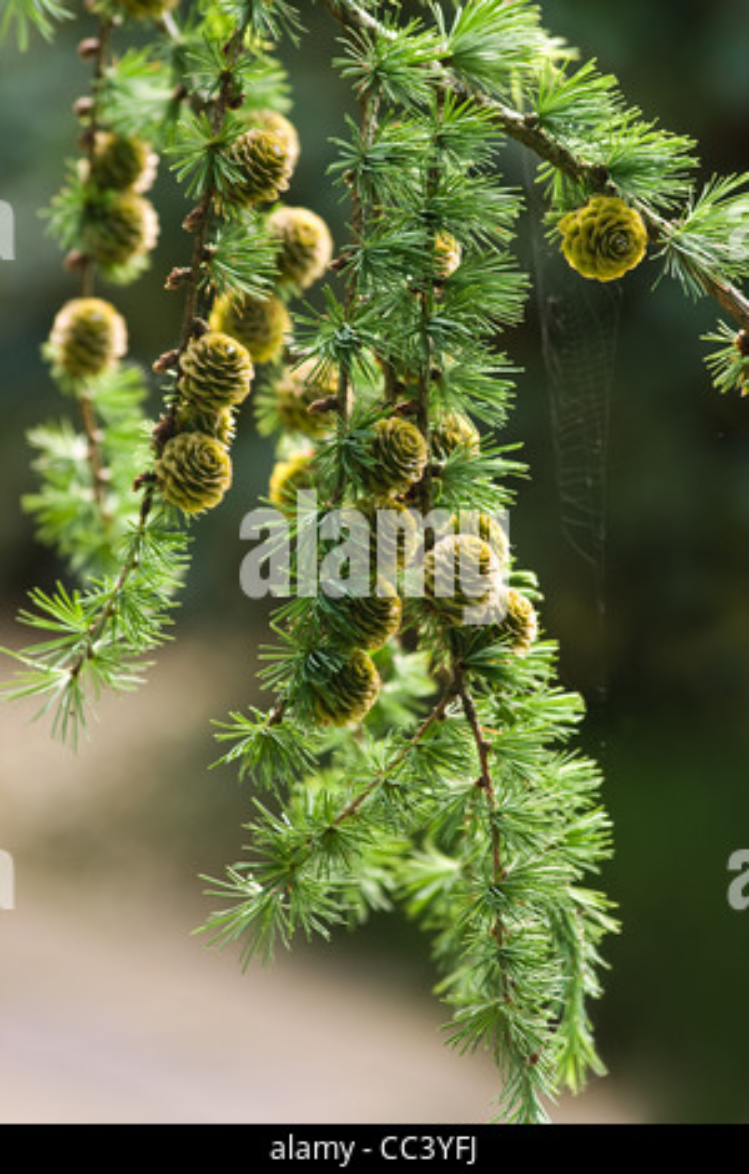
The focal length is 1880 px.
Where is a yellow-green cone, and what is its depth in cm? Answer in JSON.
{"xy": [463, 578], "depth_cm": 58.0}
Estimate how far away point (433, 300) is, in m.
0.600
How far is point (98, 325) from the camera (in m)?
0.718
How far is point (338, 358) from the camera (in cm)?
58.7
